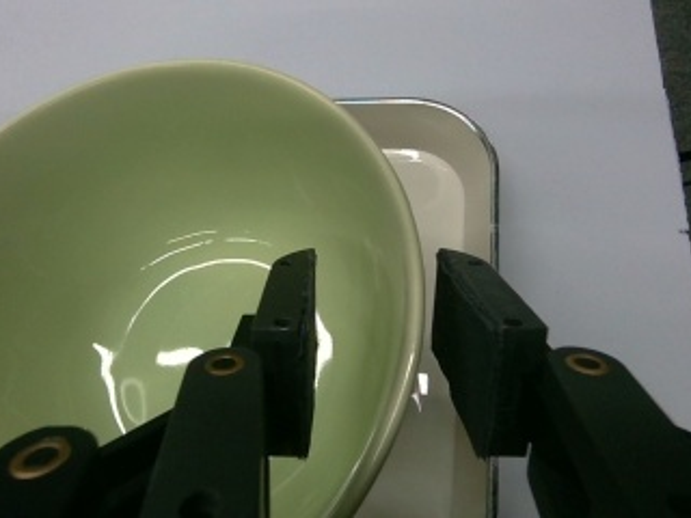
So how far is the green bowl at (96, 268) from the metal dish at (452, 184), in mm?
116 mm
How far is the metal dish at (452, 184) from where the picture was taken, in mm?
161 mm
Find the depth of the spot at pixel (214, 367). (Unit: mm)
67 mm
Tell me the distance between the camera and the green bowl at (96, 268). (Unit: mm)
136 mm
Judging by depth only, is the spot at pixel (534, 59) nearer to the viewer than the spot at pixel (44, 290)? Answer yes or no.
no
